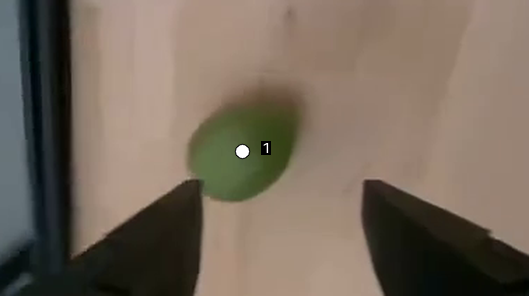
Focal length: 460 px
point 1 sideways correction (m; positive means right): -0.013
